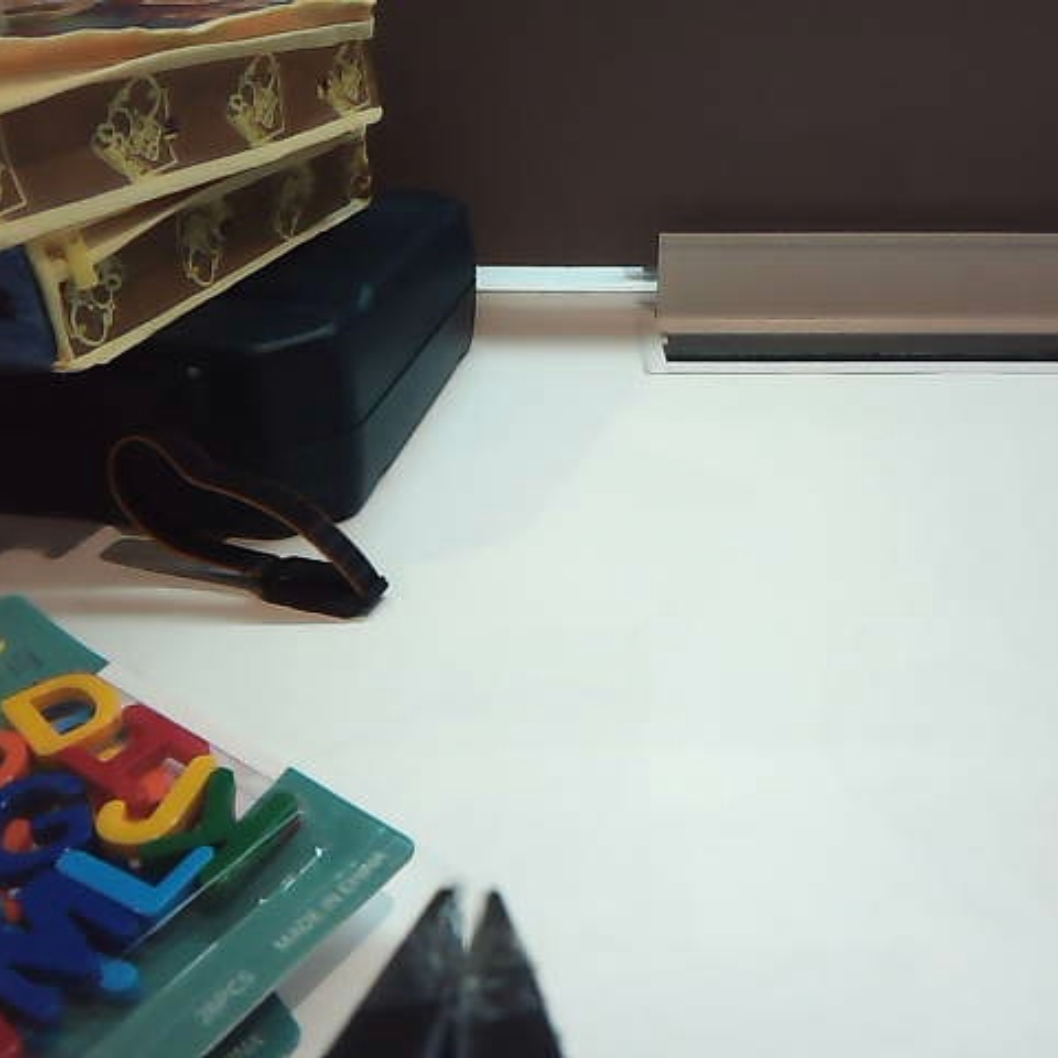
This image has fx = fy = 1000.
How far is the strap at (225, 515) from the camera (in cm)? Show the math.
Physical span ~ 12.0 cm
Edges: (110, 452), (378, 600)
Apparent span = sqrt((378 - 110)**2 + (600 - 452)**2) = 306 px
Depth = focal length * physical span / apparent span = 1000 * 12.0 / 306 = 39.2 cm
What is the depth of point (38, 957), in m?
0.211
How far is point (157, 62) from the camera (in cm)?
36.8
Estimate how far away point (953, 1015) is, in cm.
24.8
